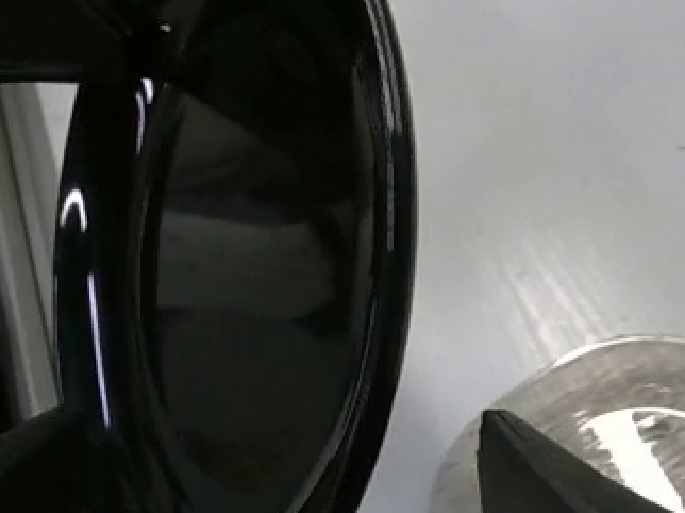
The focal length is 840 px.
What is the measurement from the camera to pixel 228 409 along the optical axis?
0.549ft

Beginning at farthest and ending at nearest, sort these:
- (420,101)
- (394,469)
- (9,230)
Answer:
(9,230) → (420,101) → (394,469)

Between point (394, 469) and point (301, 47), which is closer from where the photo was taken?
point (301, 47)

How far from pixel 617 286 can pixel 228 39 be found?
0.233m

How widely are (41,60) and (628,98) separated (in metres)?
0.278

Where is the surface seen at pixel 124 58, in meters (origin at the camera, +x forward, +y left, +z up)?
(0.203, 0.053, 0.047)

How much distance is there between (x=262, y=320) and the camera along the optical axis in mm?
163

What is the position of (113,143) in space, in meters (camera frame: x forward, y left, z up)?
(0.209, 0.057, 0.028)

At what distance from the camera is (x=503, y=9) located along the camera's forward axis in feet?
1.475

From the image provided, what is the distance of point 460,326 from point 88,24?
0.225 metres

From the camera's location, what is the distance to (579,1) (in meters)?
0.431

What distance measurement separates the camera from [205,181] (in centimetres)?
18.7

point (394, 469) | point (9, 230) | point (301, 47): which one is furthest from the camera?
point (9, 230)

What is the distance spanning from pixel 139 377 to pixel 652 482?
8.32 inches

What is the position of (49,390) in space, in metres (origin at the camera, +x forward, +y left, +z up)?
(0.453, 0.163, -0.074)

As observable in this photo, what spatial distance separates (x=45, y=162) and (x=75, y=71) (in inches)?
14.56

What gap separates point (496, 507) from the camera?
13.2 centimetres

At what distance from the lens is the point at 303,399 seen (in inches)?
5.82

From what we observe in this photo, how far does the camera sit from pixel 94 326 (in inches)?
8.10

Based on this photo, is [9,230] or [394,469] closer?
[394,469]

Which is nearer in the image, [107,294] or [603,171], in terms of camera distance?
[107,294]

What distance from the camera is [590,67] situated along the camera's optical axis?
1.348 feet
